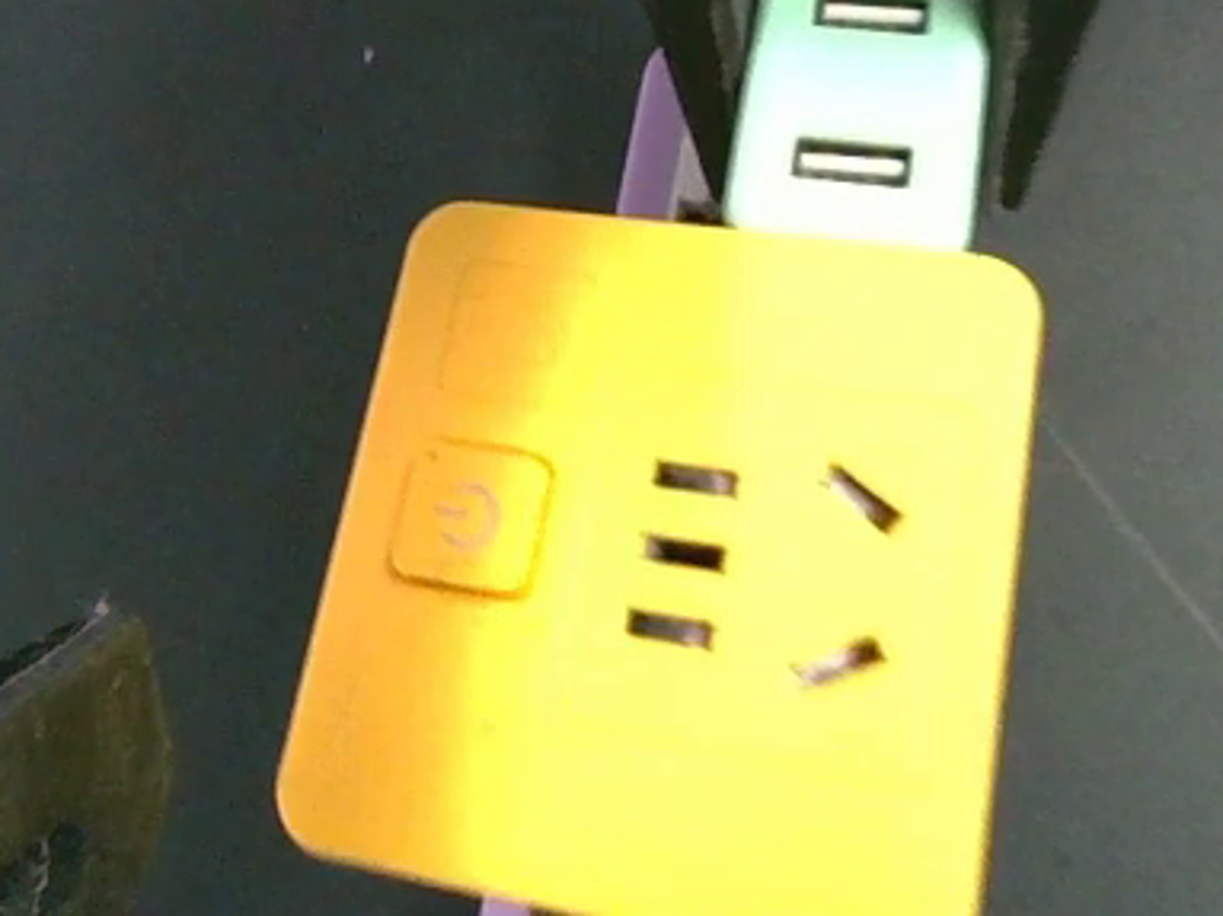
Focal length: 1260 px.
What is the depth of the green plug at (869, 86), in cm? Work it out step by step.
Actual span ≈ 2.6 cm
Edge pixels: (745, 74), (987, 99)
Span in the image = √((987 - 745)² + (99 - 74)²) = 243 px
Distance from the camera = focal length × actual span / span in the image = 1260 × 2.6 / 243 = 13.5 cm
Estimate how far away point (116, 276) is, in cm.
22.0
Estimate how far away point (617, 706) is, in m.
0.101
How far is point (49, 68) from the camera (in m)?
0.235
